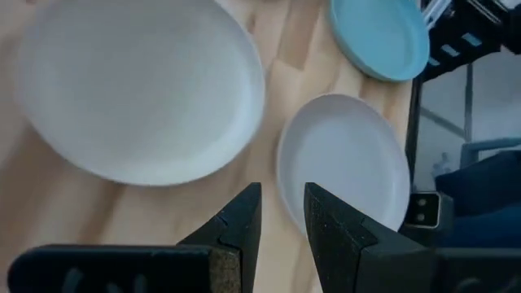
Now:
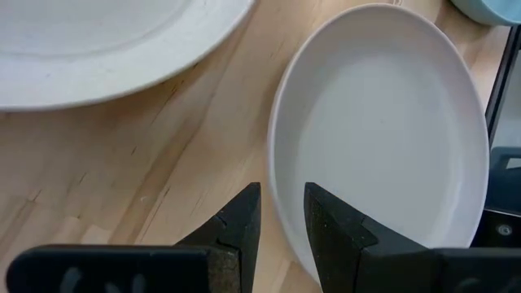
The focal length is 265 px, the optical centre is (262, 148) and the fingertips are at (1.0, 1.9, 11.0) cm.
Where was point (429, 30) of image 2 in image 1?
[358, 103]
